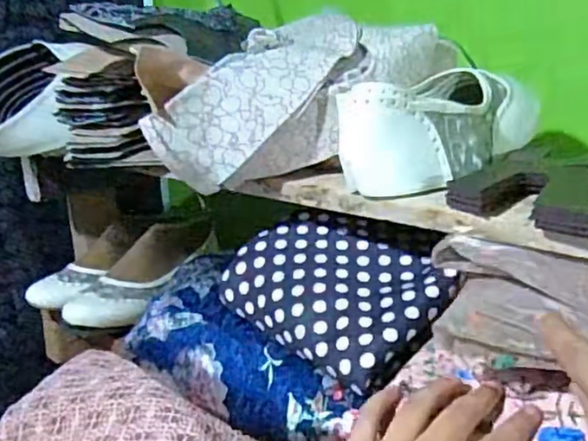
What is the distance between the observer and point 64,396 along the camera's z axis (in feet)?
2.02

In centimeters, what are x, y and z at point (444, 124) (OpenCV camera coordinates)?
(11.1, -7.1, 46.2)

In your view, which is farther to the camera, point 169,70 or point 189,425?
point 189,425

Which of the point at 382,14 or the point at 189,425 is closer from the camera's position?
the point at 189,425

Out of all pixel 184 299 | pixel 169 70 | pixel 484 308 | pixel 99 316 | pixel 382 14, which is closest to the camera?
pixel 484 308

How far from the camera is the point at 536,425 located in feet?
1.15

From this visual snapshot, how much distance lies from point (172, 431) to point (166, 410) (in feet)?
0.09

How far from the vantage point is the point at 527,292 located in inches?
14.55

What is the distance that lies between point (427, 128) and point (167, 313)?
287 millimetres

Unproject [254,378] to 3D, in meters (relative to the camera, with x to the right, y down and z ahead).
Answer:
(-0.032, 0.128, 0.507)

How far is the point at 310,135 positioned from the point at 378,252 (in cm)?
11.0

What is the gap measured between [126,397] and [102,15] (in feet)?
1.15

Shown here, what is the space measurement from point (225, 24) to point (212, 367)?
33.8cm

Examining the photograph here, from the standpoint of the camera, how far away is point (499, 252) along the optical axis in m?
0.39

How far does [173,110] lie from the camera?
460 mm

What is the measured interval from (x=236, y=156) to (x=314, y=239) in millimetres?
101

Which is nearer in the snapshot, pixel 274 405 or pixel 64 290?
pixel 274 405

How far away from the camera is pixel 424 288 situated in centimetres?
46.0

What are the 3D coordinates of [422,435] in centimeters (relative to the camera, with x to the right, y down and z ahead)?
(6.9, 11.5, 33.9)

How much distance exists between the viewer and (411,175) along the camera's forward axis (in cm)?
44.7

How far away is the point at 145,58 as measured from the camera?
17.40 inches

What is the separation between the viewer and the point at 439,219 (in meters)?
0.43

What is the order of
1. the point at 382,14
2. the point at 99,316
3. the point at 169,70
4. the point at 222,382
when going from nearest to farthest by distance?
the point at 169,70
the point at 222,382
the point at 99,316
the point at 382,14
